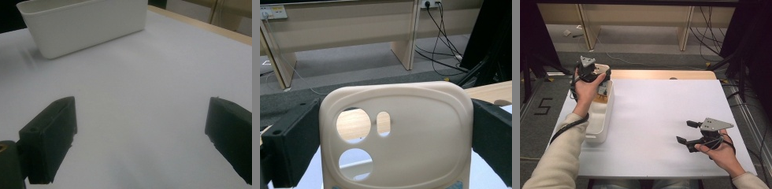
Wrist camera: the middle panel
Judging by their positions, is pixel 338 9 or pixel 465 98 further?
pixel 338 9

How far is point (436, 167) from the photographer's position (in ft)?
0.306

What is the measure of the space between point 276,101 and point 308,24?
686 mm

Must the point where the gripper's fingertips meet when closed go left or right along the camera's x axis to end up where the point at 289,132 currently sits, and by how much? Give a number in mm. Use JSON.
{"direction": "left", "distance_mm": 42}

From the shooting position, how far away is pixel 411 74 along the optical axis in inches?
66.69

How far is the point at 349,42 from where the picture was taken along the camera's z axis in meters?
1.467

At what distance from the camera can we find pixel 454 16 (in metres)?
1.517

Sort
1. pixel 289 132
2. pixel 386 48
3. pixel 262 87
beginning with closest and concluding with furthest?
pixel 289 132, pixel 262 87, pixel 386 48

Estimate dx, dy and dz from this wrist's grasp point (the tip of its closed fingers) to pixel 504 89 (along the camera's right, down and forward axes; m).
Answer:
(0.316, -0.021, 0.359)

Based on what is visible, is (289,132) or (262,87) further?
(262,87)

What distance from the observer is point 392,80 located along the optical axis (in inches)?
63.88

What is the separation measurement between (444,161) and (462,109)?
30mm

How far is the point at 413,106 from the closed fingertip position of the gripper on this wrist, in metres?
0.027

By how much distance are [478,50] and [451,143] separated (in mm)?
1444

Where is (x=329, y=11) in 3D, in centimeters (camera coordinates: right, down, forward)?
(-42.6, -62.8, 126.8)

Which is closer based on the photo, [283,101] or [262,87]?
[283,101]

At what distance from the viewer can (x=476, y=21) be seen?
3.880ft

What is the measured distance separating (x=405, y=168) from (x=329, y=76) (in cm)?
171.8

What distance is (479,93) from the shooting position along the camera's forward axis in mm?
459

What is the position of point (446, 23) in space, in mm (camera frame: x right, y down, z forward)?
(535, -635, 1540)

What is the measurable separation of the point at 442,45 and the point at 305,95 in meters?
1.700

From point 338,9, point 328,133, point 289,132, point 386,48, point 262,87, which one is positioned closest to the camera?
point 289,132

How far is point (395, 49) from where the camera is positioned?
1.990 m

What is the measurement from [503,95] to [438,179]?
1.486 ft

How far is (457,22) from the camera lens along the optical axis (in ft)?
5.132

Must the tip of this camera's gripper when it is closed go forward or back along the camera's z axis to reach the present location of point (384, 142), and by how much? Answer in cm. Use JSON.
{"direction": "back", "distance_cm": 2.3}

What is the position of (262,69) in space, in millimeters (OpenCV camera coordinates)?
(-1345, -269, 1782)
